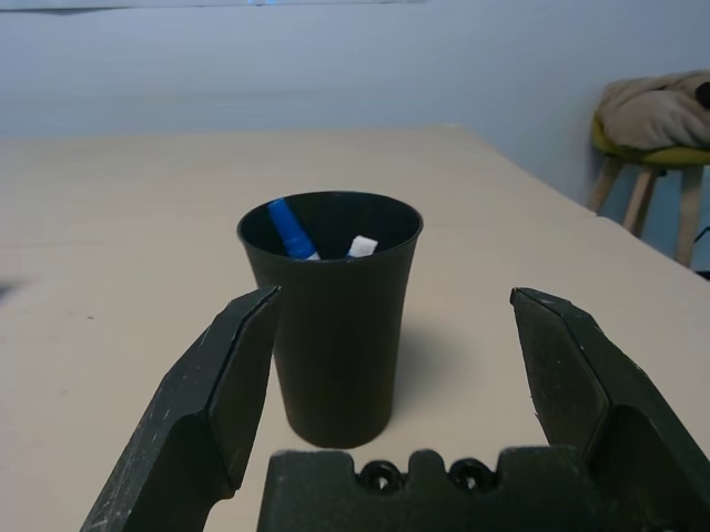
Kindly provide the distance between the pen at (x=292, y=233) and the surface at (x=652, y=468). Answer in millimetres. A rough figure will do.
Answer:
About 174 mm.
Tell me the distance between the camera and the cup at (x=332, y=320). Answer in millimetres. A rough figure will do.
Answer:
About 178 mm.
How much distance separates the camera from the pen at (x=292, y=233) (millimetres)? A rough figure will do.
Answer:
About 218 mm.
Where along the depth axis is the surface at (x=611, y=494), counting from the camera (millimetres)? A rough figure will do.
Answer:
About 79 mm.
